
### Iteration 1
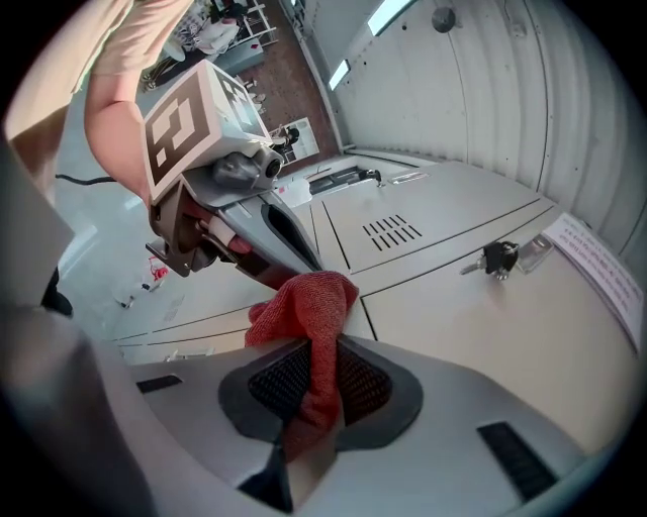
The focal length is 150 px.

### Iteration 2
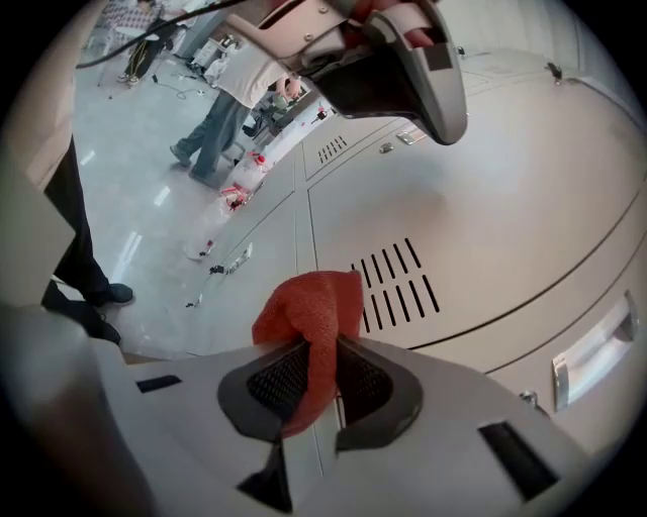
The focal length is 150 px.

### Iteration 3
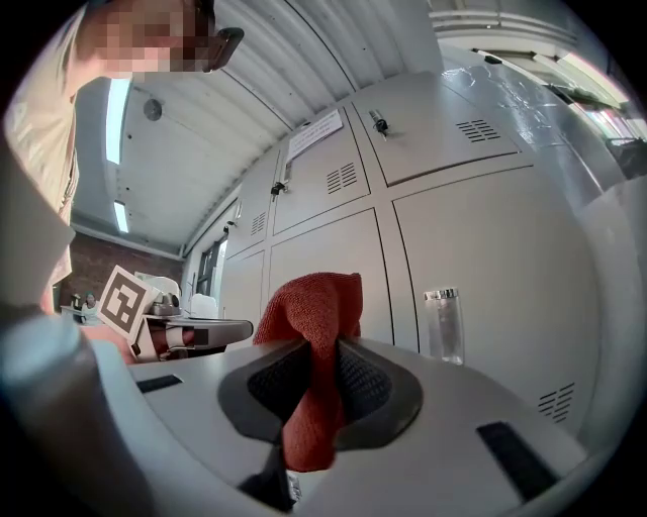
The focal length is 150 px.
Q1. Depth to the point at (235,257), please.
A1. Around 48.3 centimeters

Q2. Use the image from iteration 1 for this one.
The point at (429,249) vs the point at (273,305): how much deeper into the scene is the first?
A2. Around 4.5 centimeters

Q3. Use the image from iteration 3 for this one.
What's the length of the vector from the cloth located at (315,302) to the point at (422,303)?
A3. Around 14.9 centimeters

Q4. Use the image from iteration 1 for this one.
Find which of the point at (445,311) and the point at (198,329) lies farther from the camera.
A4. The point at (198,329)

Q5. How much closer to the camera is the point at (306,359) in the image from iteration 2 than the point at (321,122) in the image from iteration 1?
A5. 327.5 centimeters

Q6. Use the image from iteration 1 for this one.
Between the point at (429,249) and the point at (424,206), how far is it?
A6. Around 10.5 centimeters

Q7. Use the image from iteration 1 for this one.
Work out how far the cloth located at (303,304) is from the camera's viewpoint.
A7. Around 10.2 centimeters

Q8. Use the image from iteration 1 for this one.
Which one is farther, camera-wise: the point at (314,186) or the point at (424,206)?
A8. The point at (314,186)

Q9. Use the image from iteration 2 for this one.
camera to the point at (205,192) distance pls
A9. Around 116.5 centimeters

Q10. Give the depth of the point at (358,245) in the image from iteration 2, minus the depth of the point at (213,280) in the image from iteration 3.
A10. -256.6 centimeters

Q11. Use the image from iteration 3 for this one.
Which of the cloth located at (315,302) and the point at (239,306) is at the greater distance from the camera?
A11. The point at (239,306)

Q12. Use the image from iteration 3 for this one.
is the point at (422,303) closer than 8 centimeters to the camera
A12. No

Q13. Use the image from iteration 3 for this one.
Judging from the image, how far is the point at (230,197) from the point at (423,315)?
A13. Around 241.2 centimeters

